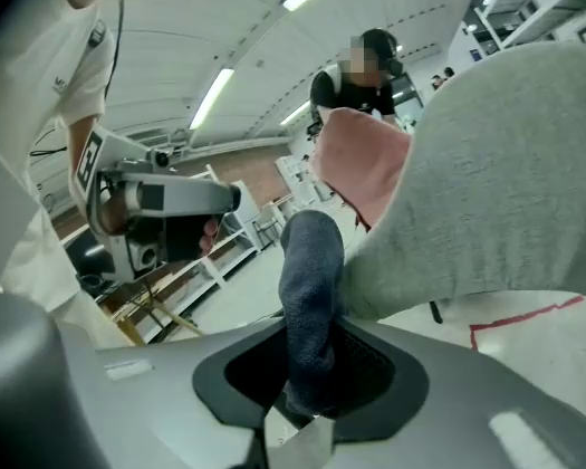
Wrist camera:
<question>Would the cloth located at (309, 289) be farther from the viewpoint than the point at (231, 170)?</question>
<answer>No.</answer>
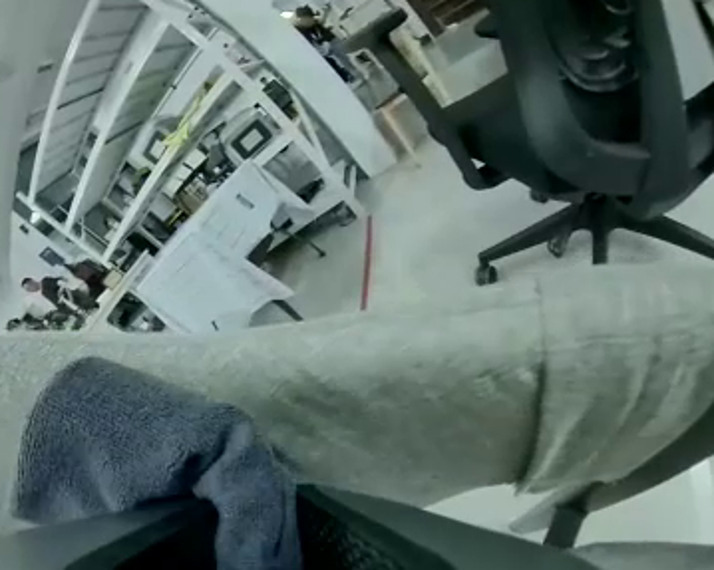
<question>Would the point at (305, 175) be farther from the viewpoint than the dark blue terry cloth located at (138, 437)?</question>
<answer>Yes.</answer>
